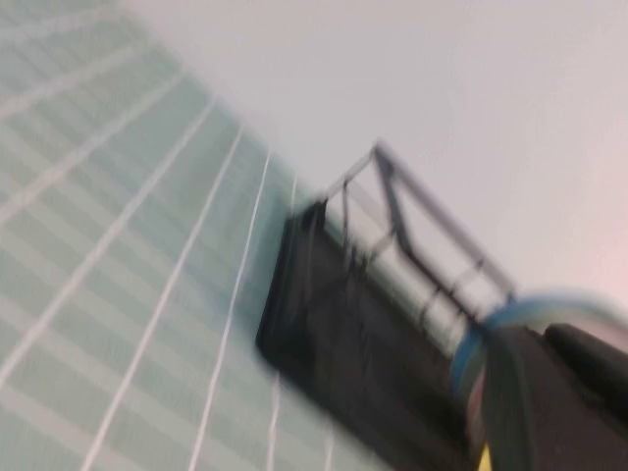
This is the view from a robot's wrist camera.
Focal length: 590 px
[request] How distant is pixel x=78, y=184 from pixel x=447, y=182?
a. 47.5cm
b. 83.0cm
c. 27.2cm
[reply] a
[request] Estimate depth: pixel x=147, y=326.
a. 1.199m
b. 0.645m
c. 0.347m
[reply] c
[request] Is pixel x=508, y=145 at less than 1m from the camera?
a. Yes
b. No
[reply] a
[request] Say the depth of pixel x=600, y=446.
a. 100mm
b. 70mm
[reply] b
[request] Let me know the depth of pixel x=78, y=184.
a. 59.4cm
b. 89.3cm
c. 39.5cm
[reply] c
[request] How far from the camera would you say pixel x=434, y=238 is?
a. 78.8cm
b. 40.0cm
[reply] a
